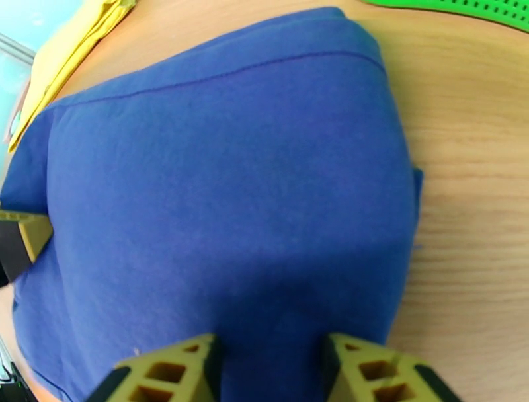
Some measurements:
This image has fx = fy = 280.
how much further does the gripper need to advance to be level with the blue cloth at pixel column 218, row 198 Roughly 4 cm ahead of the tips.
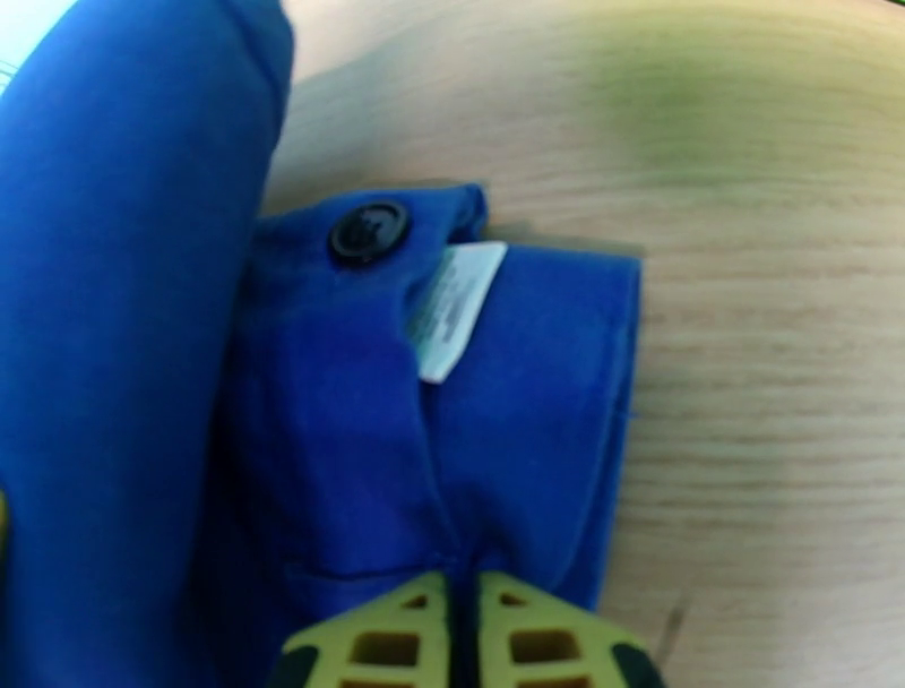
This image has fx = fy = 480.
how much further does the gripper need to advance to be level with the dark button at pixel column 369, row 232 Roughly 5 cm ahead of the tips.
